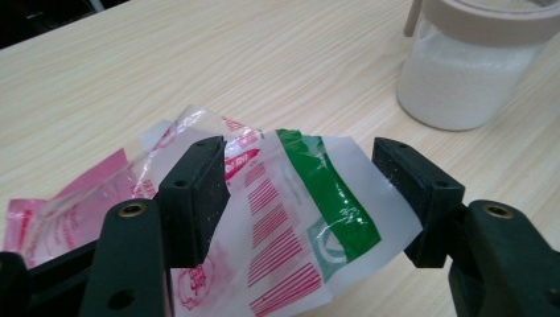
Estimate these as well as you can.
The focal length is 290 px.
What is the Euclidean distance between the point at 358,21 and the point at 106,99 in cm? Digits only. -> 28.8
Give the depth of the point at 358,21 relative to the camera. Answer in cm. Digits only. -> 33.1
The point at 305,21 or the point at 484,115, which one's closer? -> point at 484,115
